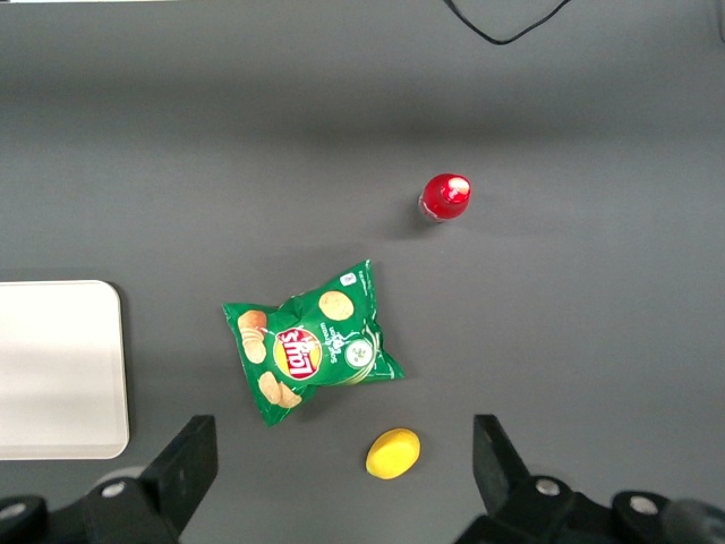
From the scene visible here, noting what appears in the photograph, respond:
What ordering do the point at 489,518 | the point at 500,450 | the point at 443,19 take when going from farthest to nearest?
the point at 443,19 → the point at 500,450 → the point at 489,518

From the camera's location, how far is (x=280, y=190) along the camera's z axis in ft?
1.97

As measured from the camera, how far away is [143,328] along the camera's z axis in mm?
611

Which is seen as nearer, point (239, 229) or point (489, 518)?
point (489, 518)

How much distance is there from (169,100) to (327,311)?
0.35 m

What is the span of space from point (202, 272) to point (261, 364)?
154 millimetres

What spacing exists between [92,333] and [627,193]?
73.8cm

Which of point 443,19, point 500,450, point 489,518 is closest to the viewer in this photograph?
point 489,518

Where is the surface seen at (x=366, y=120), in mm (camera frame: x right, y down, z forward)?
(-4, -196, 593)

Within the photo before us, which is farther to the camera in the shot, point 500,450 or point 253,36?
point 253,36

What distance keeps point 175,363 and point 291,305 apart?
195 mm

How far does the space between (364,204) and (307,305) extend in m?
0.16

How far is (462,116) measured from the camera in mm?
593

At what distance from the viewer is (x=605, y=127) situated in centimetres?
59.7

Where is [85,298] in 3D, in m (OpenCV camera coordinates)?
(-0.377, 0.040, 0.601)

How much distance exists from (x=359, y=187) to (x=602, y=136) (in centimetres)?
32.8

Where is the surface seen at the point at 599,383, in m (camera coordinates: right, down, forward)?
(0.316, 0.158, 0.621)

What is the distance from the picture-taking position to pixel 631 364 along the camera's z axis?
0.62 meters

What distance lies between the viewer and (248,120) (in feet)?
1.94

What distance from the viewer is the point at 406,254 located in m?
0.60

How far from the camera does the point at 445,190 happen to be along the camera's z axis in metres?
0.48

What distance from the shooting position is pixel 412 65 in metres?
0.59

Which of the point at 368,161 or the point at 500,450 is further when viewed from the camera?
the point at 368,161
